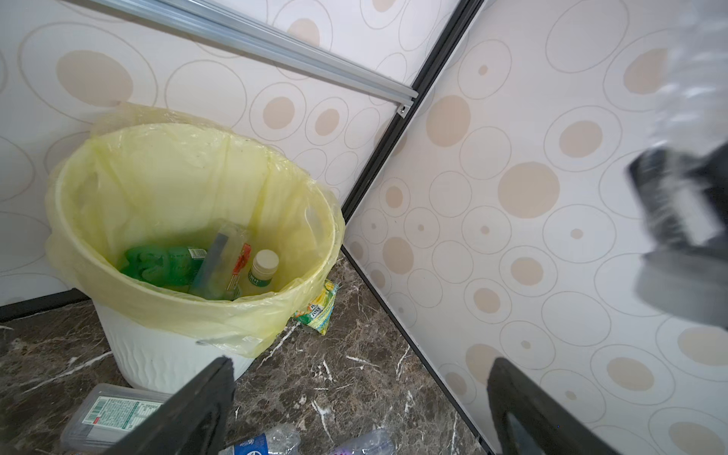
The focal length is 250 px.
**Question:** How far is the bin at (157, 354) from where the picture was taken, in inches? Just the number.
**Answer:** 10.3

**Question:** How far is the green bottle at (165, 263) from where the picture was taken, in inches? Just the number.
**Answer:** 14.6

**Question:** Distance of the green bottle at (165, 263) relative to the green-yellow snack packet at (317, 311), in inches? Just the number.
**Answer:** 11.5

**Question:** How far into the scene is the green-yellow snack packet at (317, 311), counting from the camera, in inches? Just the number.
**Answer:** 22.0

